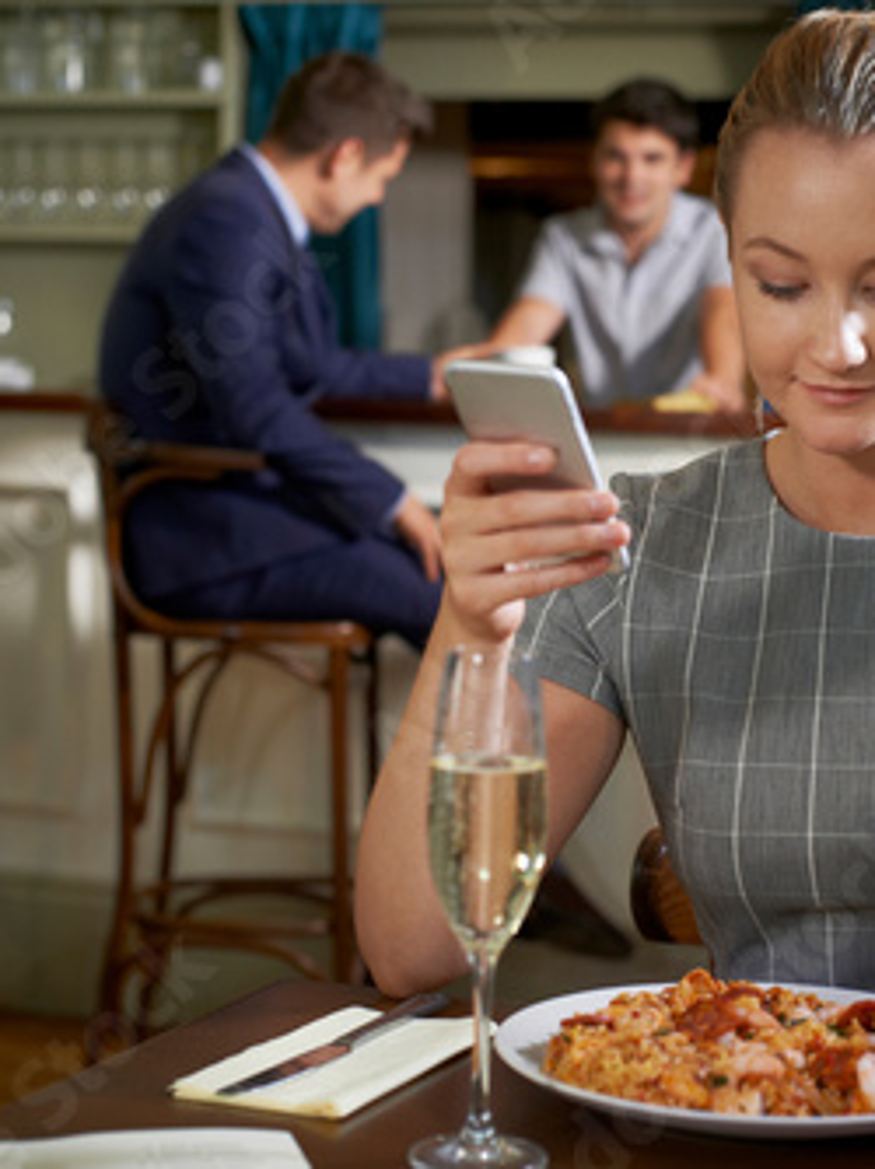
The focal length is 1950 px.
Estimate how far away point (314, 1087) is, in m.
0.978
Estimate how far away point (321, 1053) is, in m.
1.017
